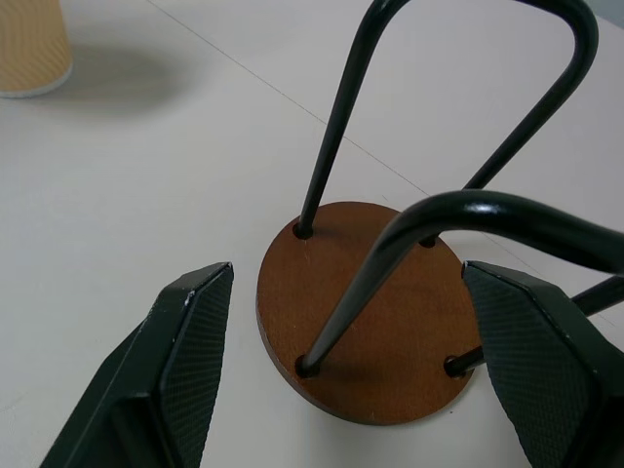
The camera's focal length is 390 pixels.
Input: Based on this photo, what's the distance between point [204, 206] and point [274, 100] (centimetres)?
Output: 11.2 centimeters
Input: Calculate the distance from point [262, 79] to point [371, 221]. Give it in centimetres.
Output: 14.7 centimeters
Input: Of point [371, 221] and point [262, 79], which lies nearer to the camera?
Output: point [371, 221]
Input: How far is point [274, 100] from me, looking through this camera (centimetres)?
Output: 27.8 centimeters
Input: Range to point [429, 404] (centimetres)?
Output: 16.4 centimeters
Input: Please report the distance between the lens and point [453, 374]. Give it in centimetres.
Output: 16.9 centimeters
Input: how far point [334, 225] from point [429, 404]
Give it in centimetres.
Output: 9.6 centimeters
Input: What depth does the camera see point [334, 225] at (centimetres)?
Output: 20.7 centimeters
